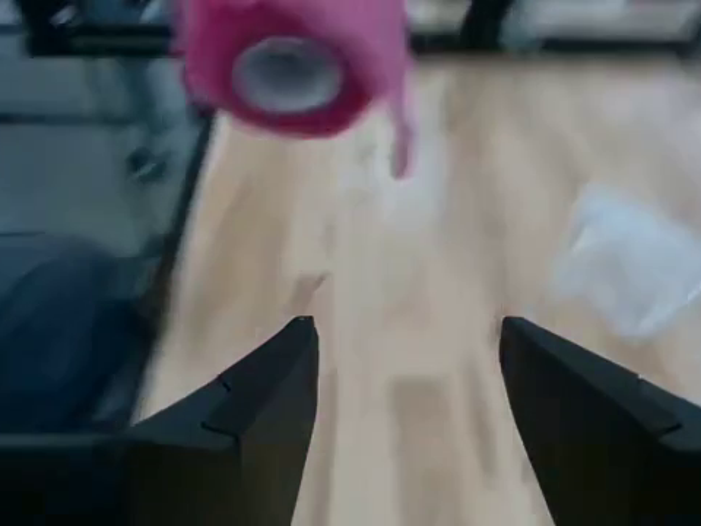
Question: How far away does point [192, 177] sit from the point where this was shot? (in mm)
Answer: Approx. 522 mm

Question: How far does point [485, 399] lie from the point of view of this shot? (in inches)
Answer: Approx. 14.3 in

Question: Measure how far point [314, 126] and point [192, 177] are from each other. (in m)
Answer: Approx. 0.438 m

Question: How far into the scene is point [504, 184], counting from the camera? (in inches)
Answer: Approx. 20.2 in

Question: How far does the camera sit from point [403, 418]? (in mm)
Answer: Approx. 353 mm

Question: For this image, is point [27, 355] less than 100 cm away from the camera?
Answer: Yes

